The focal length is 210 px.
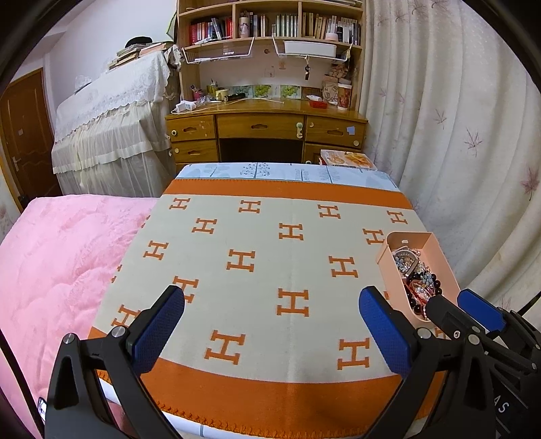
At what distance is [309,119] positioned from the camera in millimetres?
985

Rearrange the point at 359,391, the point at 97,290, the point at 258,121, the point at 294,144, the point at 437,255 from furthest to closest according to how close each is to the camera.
the point at 294,144 → the point at 258,121 → the point at 97,290 → the point at 437,255 → the point at 359,391

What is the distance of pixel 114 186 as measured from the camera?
49.49 inches

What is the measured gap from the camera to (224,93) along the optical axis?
1.24 metres

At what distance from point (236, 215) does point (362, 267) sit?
0.885ft

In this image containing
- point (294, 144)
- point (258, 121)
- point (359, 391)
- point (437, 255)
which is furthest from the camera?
point (294, 144)

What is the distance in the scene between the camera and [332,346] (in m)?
0.24

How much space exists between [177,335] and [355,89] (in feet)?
4.97

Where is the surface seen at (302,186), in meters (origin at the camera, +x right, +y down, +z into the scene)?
(0.082, -0.107, 0.514)

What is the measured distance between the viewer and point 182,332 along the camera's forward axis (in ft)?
0.82

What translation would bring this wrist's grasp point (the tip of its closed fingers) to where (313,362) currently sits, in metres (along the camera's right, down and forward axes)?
(0.056, 0.137, 0.092)

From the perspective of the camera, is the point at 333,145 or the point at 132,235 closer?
the point at 132,235

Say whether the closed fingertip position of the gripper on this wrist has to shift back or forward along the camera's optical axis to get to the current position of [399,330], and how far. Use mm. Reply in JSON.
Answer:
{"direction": "back", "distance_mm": 64}

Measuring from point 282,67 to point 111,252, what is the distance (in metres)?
1.55

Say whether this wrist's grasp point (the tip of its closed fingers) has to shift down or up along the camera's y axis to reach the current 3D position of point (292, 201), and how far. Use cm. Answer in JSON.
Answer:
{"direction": "up", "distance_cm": 9.8}

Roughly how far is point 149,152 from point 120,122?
1.102 feet

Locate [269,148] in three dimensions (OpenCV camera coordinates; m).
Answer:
(0.003, -0.479, 1.164)

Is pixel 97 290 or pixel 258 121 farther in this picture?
pixel 258 121

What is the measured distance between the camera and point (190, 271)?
32.9 centimetres

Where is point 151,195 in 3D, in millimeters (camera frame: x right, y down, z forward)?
(-828, -235, 1282)

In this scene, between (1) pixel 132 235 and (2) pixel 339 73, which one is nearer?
(1) pixel 132 235

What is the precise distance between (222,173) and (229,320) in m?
0.43

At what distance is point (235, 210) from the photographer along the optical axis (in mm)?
447

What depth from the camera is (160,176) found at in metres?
1.23

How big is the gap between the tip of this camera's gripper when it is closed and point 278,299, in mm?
178

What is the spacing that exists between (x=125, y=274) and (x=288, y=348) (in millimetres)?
313

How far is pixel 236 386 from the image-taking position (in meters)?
0.20
